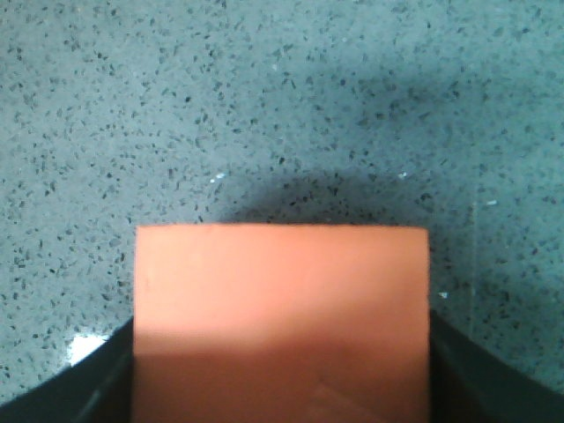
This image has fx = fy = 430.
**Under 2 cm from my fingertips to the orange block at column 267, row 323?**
No

